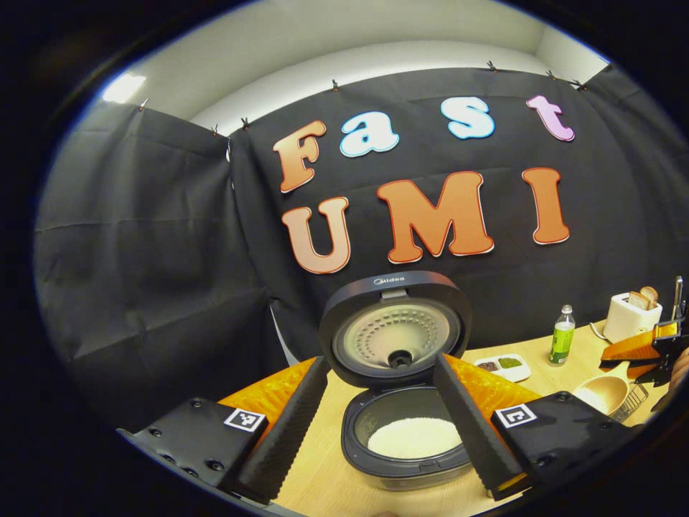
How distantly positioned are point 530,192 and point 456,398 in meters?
0.794

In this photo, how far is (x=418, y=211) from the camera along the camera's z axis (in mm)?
731

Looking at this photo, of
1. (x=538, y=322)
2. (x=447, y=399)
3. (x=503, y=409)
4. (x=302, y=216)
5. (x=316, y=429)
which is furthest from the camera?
(x=302, y=216)

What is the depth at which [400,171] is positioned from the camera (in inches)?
29.32

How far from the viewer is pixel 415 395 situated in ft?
1.133

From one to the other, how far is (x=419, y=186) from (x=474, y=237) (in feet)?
0.885

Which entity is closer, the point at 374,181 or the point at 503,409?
the point at 503,409

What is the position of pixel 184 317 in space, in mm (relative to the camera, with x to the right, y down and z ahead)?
(-584, 230, 653)

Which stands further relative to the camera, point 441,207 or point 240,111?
point 240,111

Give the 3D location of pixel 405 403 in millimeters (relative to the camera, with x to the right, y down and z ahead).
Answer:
(107, 319, 346)

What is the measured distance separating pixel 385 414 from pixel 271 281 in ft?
3.004

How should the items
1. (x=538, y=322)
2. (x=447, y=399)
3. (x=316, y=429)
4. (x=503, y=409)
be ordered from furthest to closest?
(x=538, y=322), (x=316, y=429), (x=447, y=399), (x=503, y=409)

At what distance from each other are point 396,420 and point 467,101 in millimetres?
1131

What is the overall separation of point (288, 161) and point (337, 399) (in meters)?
1.084

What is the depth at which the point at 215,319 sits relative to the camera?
31.05 inches

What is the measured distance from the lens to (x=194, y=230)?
0.795 metres

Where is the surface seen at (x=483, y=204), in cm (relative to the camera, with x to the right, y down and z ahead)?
(44.5, -20.5, 62.6)

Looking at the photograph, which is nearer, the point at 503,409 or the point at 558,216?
the point at 503,409

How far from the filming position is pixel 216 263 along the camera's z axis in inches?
34.85

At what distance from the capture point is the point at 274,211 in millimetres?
1064

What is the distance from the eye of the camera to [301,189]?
0.948m

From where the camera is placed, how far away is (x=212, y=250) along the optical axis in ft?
2.864

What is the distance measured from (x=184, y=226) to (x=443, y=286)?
3.034ft
